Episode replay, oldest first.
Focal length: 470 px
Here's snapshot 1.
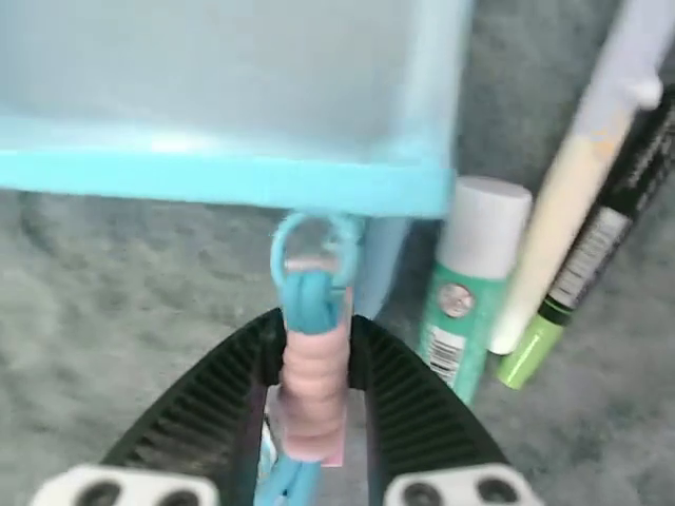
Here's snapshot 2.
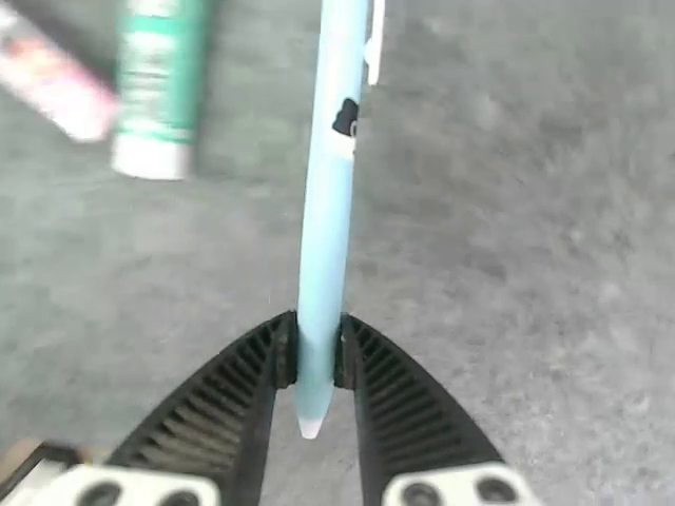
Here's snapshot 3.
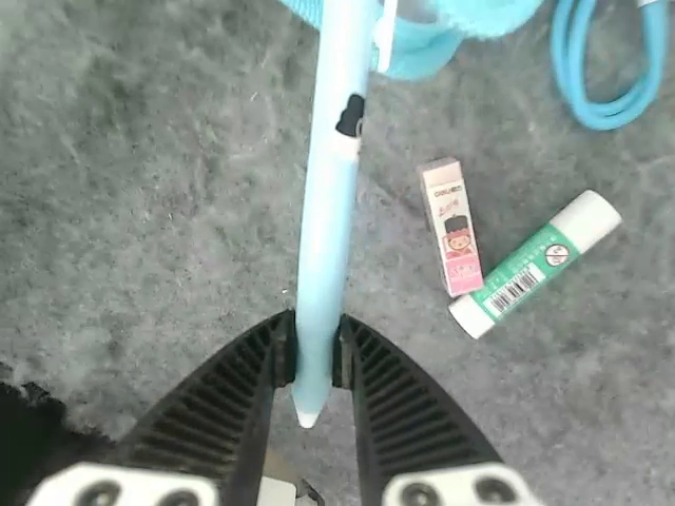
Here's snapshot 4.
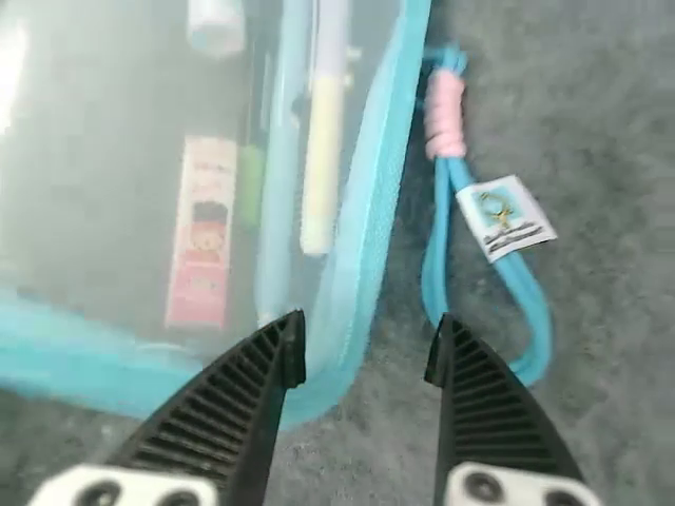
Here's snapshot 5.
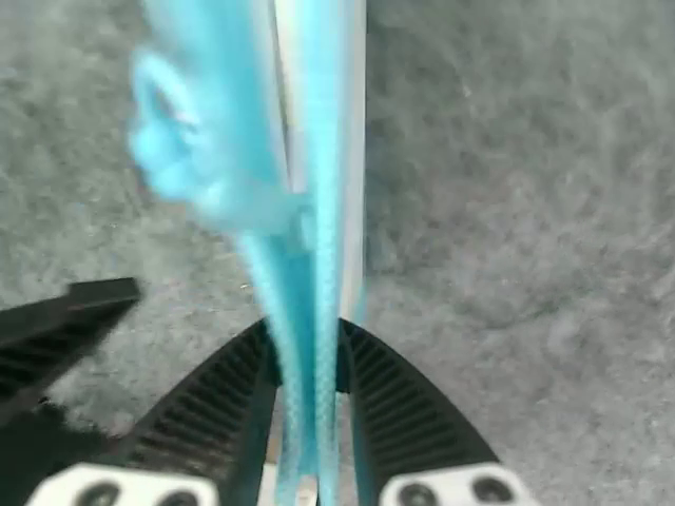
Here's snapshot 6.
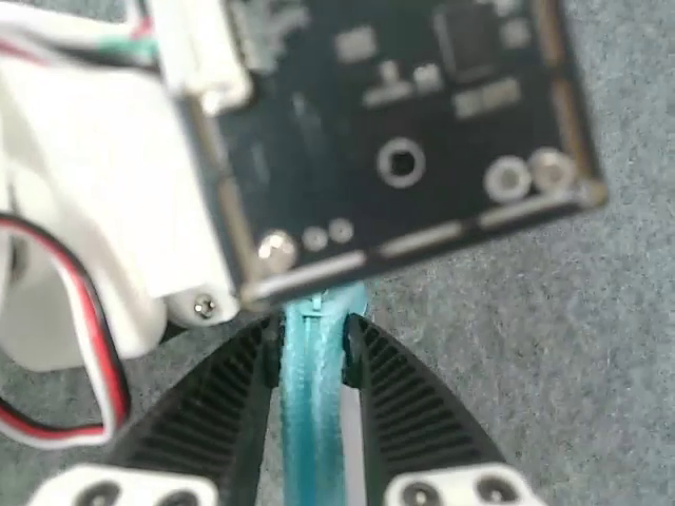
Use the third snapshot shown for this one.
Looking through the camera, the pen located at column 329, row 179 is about 10.8 centimeters away.
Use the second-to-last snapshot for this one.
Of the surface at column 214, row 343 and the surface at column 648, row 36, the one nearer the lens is the surface at column 648, row 36.
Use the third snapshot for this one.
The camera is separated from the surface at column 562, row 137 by 21.6 centimeters.
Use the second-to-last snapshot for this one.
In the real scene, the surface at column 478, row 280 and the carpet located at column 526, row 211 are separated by 3.8 centimeters, point to point.
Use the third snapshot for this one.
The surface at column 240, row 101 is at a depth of 20.4 centimeters.
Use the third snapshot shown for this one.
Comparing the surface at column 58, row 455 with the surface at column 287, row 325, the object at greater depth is the surface at column 58, row 455.
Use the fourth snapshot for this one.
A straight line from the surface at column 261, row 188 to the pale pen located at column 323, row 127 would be 3.3 centimeters long.
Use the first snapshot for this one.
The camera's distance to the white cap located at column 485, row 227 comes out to 13.7 centimeters.
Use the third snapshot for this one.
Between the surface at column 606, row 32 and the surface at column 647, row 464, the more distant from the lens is the surface at column 647, row 464.
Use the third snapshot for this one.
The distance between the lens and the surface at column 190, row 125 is 20.6 centimeters.
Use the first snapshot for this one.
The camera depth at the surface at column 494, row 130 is 14.0 centimeters.
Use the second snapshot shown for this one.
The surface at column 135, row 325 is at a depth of 18.5 centimeters.
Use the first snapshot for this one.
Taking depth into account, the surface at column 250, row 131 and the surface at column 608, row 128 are 10.1 centimeters apart.
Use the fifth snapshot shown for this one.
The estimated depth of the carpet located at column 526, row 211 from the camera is 20.7 centimeters.
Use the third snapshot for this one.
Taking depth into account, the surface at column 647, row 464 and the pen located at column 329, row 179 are 27.1 centimeters apart.
